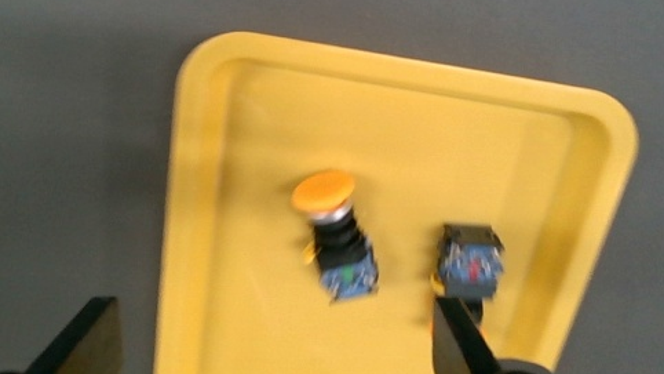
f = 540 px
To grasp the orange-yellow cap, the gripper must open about 3.9 centimeters.
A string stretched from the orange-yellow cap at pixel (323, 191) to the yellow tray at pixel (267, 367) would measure 16.1 centimeters.
